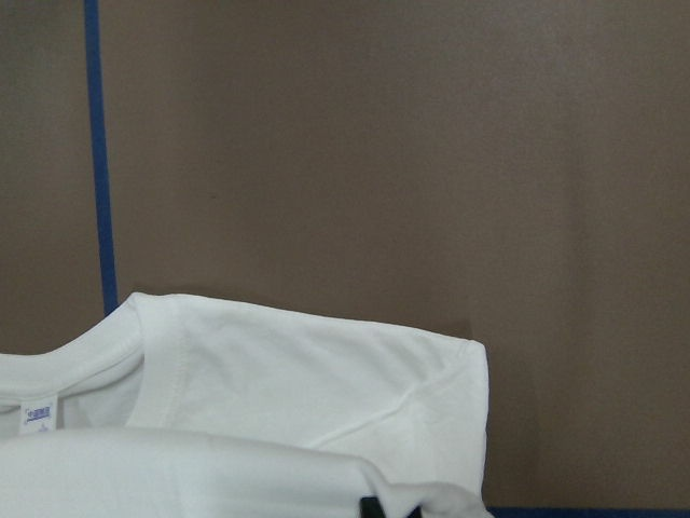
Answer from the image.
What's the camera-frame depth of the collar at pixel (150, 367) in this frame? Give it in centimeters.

30.3 cm.

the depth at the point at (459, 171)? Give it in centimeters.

27.1 cm.

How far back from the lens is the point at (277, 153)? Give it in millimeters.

290 mm.

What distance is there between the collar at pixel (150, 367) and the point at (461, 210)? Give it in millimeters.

207 mm.

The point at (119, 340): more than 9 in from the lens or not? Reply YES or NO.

YES.

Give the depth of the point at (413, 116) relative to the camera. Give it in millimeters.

276 mm.

